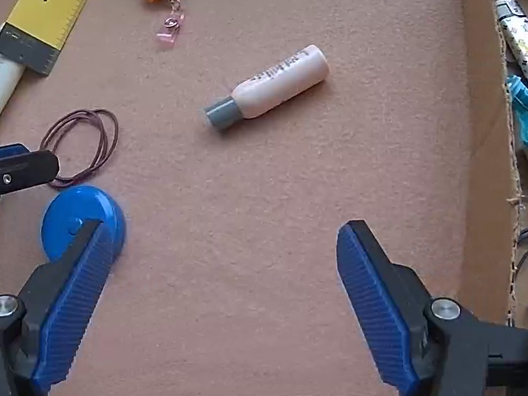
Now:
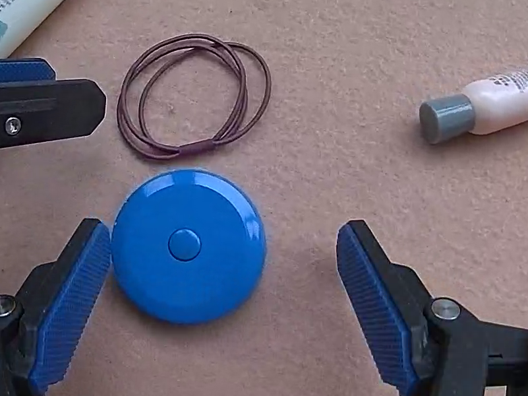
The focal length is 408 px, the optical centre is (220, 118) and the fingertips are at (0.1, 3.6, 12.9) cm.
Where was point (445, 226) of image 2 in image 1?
[238, 184]
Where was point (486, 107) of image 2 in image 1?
[243, 99]
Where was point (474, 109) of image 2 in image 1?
[236, 102]
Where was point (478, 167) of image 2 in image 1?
[261, 139]
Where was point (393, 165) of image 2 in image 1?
[196, 154]
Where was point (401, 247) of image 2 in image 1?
[208, 203]
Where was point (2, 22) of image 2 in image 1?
out of view
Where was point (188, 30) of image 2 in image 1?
[72, 108]
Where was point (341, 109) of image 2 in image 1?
[161, 130]
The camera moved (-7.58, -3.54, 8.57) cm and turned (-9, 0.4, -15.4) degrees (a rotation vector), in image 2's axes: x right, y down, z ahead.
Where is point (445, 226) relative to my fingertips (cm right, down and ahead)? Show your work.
In image 1: (238, 184)
Lens distortion: too large to triangulate
Estimated depth ≈ 12.3 cm
Right of the camera ≈ 7.8 cm
Down from the camera ≈ 3.8 cm
Offset = (right, down, depth) - fingertips = (7.8, 3.8, 12.3) - (0.1, 3.6, 12.9) = (7.7, 0.2, -0.6) cm
Would the fingertips close on that exact spot? no
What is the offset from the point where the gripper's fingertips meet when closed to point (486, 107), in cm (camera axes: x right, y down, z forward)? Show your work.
In image 1: (243, 99)
Lens distortion: too large to triangulate
Estimated depth ≈ 12.0 cm
Right of the camera ≈ 9.3 cm
Down from the camera ≈ -0.4 cm
Offset = (right, down, depth) - fingertips = (9.3, -0.4, 12.0) - (0.1, 3.6, 12.9) = (9.2, -4.0, -0.9) cm
Would the fingertips close on that exact spot? no
